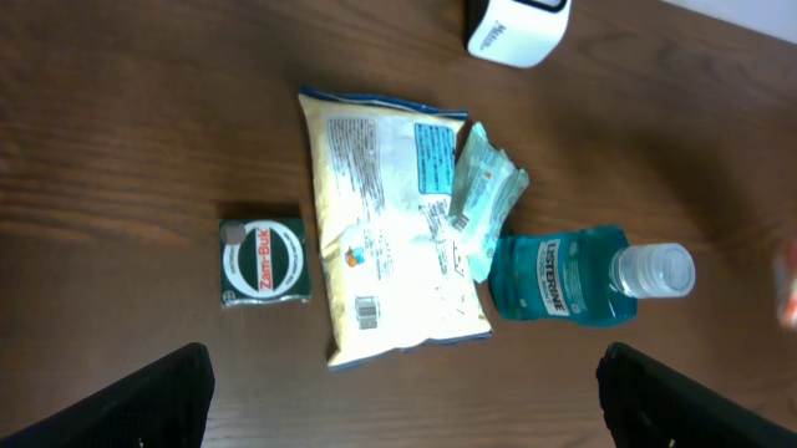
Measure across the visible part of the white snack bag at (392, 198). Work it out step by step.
Actual size ≈ 18.9 cm
Edge pixels: (382, 101), (409, 346)
Size in pixels = √((409 − 382)² + (346 − 101)²) = 246 px
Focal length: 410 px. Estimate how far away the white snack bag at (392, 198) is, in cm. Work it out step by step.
Depth = focal length × actual size / size in pixels = 410 × 18.9 / 246 = 31.5 cm
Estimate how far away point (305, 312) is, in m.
0.320
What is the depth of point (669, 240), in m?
0.475
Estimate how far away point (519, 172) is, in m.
0.381
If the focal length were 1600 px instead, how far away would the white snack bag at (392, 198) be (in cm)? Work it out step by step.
Depth = focal length × actual size / size in pixels = 1600 × 18.9 / 246 = 122.9 cm
